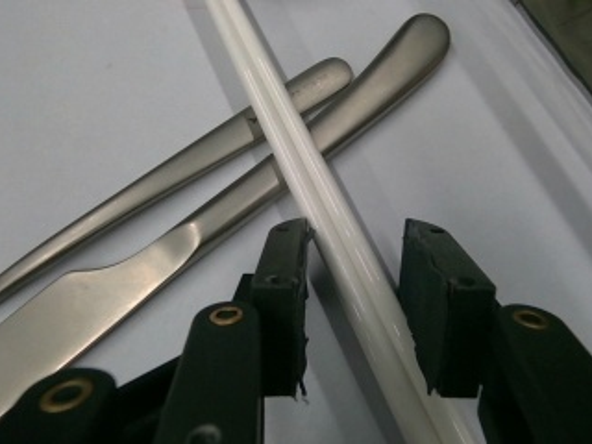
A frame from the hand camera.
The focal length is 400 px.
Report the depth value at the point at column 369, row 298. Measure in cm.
8.9 cm
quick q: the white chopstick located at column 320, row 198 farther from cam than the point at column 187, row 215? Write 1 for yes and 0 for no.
0
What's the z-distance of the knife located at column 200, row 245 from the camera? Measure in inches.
4.5 in
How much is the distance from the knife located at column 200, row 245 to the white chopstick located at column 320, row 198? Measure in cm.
3.9 cm
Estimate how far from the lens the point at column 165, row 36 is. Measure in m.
0.142 m
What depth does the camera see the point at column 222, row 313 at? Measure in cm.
6.6 cm
